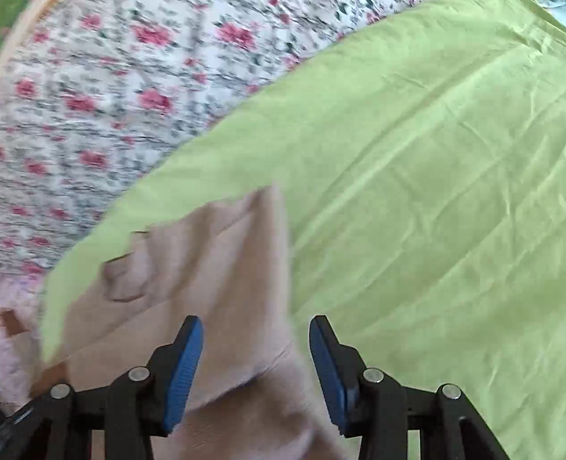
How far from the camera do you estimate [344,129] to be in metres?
0.265

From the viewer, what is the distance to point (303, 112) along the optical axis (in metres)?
0.297

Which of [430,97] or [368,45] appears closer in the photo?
[430,97]

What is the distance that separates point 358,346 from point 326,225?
0.337 feet

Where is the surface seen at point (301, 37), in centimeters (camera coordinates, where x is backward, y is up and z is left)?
(-31.1, 26.2, -3.2)

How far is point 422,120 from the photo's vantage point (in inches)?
9.15

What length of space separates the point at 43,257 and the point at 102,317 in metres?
0.357

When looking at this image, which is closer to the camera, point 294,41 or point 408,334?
point 408,334

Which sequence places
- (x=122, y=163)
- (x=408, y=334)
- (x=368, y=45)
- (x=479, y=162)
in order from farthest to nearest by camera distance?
(x=122, y=163) > (x=368, y=45) > (x=479, y=162) > (x=408, y=334)

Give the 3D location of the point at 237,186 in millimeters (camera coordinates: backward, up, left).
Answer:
(-304, 48, 50)

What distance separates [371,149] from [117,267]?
34.3 centimetres

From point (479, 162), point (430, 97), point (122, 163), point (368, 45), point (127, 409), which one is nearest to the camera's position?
point (127, 409)

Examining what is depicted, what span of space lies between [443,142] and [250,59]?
261mm

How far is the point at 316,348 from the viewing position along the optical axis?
0.102 meters

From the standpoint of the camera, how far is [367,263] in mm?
196

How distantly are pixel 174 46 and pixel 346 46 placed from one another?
0.224m

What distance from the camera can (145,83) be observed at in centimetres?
30.5

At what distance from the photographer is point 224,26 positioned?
0.282m

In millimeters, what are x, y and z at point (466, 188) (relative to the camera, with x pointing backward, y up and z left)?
(-181, 36, -144)

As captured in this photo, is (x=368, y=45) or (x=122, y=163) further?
(x=122, y=163)

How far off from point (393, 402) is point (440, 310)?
0.107m

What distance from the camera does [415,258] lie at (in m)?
0.175

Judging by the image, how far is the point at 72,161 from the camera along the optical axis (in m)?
0.342
